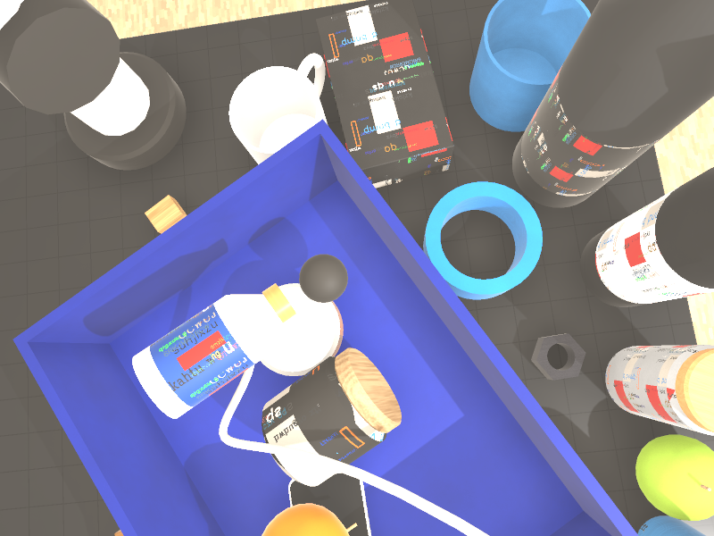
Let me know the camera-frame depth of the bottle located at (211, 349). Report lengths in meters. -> 0.381
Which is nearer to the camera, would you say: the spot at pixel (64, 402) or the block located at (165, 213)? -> spot at pixel (64, 402)
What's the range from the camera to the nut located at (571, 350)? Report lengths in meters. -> 0.473
